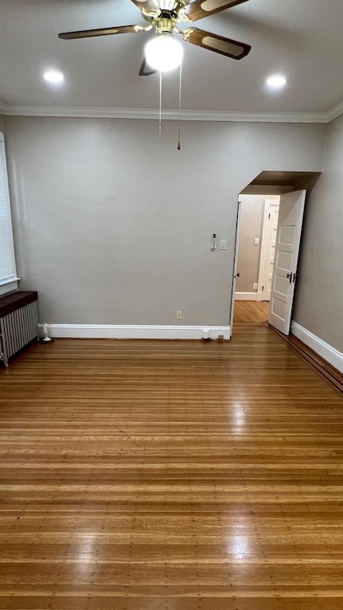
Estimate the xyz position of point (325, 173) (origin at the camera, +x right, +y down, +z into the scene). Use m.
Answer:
(1.95, -1.63, 4.60)

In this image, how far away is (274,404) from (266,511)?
4.47 ft

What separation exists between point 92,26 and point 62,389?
2.99 metres

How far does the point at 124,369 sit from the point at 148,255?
1716 mm

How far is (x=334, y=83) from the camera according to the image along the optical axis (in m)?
3.59

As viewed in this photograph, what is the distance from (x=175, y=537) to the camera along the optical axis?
68.1 inches

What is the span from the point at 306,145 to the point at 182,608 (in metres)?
4.97

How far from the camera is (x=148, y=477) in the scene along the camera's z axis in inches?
86.0

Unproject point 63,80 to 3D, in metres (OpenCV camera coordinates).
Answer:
(-1.07, -2.19, 3.67)

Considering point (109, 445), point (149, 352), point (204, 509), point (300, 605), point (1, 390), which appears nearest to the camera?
point (300, 605)

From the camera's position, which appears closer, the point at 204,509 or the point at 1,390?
the point at 204,509

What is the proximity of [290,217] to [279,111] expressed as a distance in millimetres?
1432

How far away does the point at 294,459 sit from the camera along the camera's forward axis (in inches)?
94.8

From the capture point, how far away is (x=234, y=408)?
311 centimetres

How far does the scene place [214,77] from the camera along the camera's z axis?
3.47 metres

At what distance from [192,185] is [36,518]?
163 inches

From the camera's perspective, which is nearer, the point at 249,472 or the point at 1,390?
the point at 249,472

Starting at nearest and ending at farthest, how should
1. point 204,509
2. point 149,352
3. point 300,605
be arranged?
point 300,605
point 204,509
point 149,352

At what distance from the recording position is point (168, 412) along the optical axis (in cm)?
300

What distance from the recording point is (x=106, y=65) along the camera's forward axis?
3255 mm

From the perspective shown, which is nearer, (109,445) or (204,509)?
(204,509)

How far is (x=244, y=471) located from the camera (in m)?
2.26

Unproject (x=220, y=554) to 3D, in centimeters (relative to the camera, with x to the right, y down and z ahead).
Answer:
(24, 124, 163)
